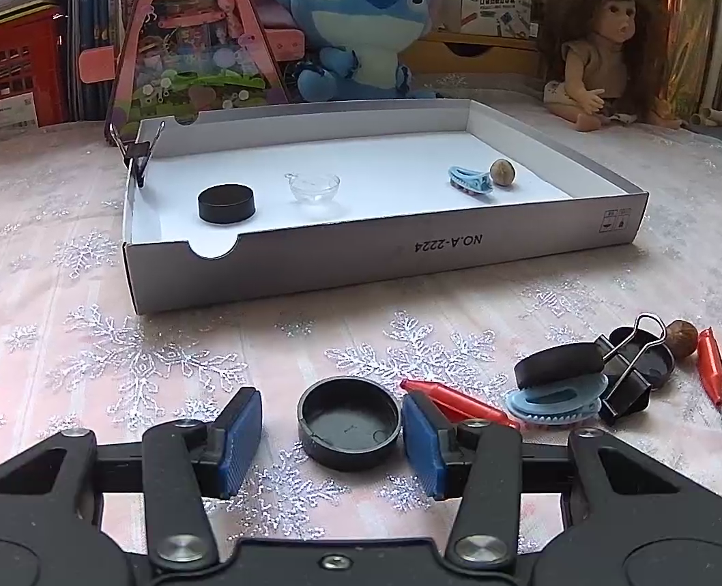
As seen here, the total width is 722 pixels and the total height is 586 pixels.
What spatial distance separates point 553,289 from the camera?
246 millimetres

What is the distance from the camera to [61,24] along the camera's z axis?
42.3 centimetres

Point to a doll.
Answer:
[605, 52]

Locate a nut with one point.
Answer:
[503,172]

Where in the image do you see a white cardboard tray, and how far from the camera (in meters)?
(373, 265), 0.232 meters

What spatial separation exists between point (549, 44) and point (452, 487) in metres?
0.660

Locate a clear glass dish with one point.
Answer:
(313,186)

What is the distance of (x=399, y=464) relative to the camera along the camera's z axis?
0.154 metres

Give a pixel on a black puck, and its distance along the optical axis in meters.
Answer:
(225,204), 0.279 meters

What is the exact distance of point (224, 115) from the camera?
0.384 meters

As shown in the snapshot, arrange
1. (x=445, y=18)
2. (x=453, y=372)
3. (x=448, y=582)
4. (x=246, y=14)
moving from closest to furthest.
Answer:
(x=448, y=582)
(x=453, y=372)
(x=246, y=14)
(x=445, y=18)

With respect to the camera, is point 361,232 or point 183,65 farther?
point 183,65

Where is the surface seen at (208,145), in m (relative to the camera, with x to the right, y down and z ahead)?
(-0.123, -0.120, 0.388)

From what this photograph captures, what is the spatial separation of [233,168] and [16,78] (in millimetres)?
315

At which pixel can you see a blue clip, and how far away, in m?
(469,180), 0.332 m

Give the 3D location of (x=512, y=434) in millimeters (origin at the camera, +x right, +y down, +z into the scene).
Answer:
(32, 29, 100)

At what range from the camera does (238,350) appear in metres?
0.195

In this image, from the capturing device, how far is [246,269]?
0.209 metres

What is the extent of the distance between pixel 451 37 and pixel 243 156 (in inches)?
14.73

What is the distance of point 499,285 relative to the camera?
0.803 ft

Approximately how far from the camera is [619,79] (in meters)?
0.576

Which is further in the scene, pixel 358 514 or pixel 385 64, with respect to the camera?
pixel 385 64

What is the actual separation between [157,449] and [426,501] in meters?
0.085
